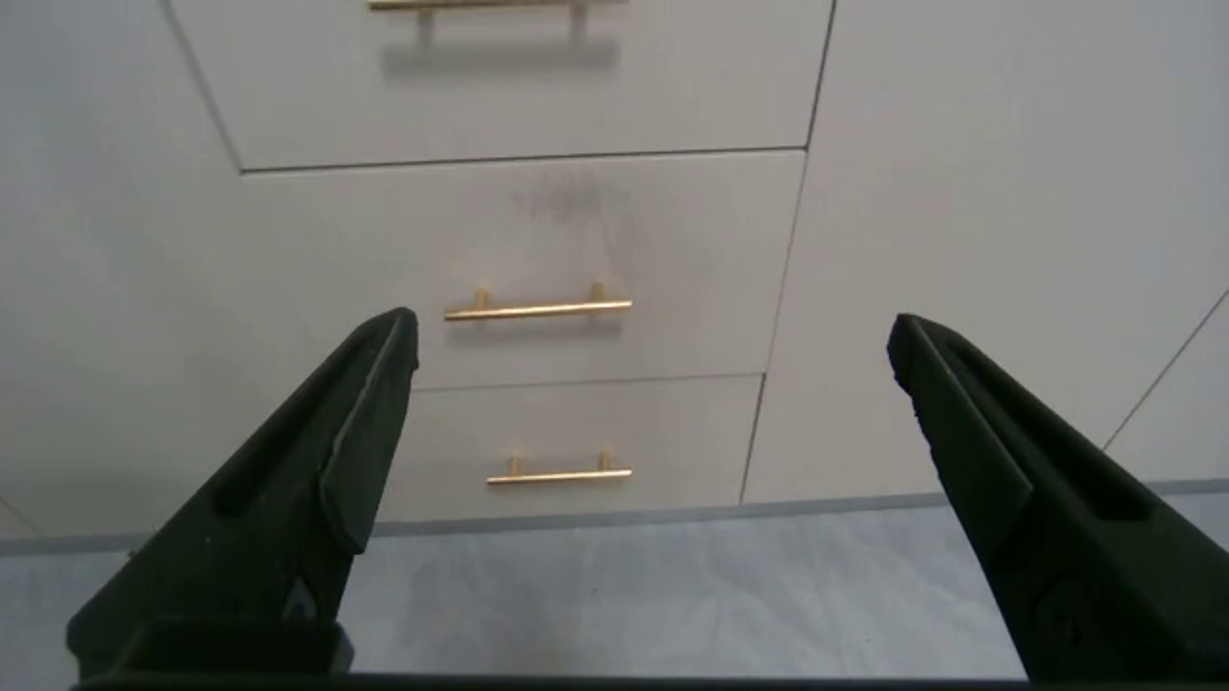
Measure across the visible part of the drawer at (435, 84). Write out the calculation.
Physical size ≈ 37.9 cm
Endpoints: (208, 84), (815, 84)
Apparent size = 815 − 208 = 607 px
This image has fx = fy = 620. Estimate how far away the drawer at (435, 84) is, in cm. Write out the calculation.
Distance from the camera = focal length × physical size / apparent size = 620 × 37.9 / 607 = 38.7 cm
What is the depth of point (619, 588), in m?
0.737
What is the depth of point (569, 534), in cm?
78.6
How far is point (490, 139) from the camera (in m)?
0.408
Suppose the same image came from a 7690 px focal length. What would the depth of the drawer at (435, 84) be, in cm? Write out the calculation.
Distance from the camera = focal length × physical size / apparent size = 7690 × 37.9 / 607 = 480.1 cm
